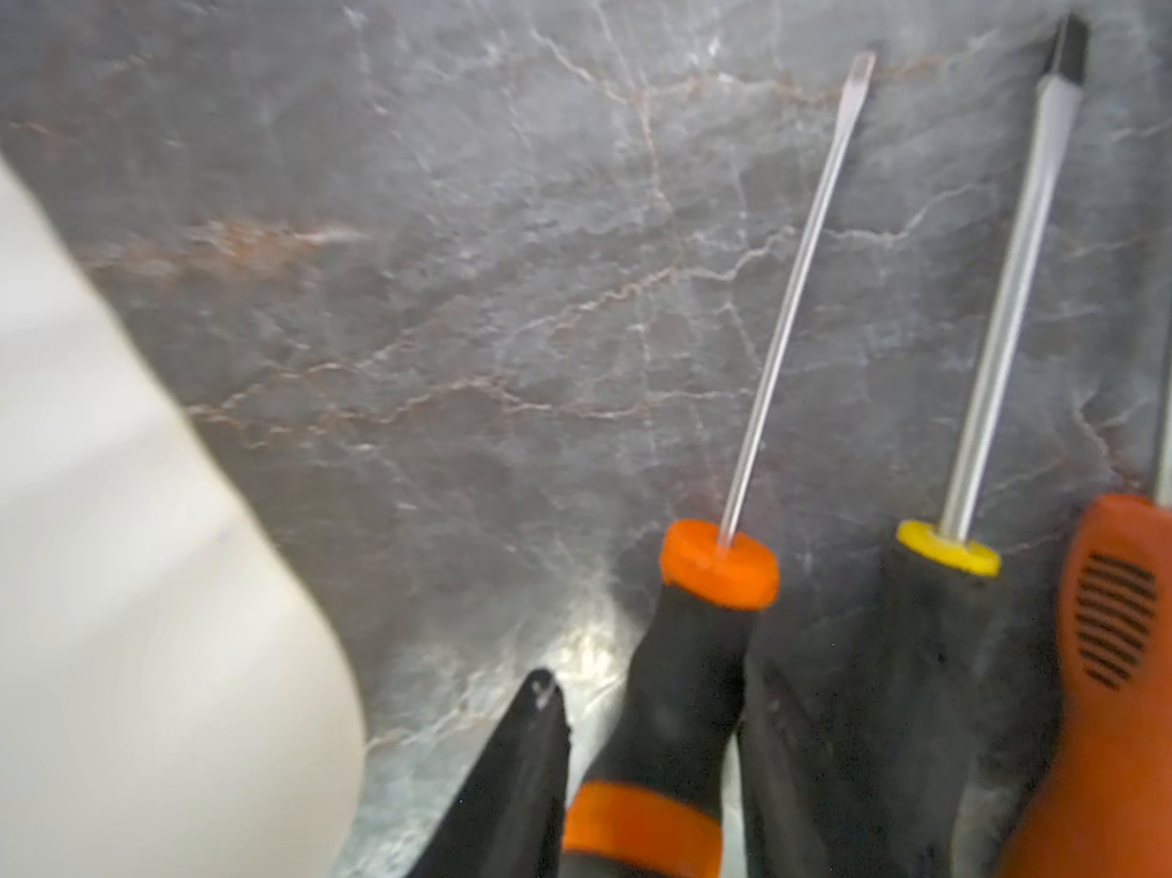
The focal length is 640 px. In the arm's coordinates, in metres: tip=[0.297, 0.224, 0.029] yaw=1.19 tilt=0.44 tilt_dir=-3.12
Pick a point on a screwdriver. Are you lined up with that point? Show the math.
Screwdriver: at (639, 835)
Going straight down, the gripper lands at: (649, 714)
Gap right in the image ≈ 0.001 m
Gap up in the image ≈ -0.013 m
Image right, in the arm's axes = (cos(yaw), sin(yaw)) = (cos(1.19), sin(1.19)) = (0.372, 0.928)
Image up, in the arm's axes = (-sin(yaw), cos(yaw)) = (-0.928, 0.372)
Move = gap right · image right + gap up · image up = 0.001 · (0.372, 0.928) + (-0.013) · (-0.928, 0.372) = (0.012, -0.004) m
Goal = tip + move = (0.297, 0.224) + (0.012, -0.004) = (0.309, 0.220) m
Length of the move = √(0.012² + (-0.004)²) = 0.013 m
Lined up (within 0.02 m)? 0.013 < 0.02, so yes
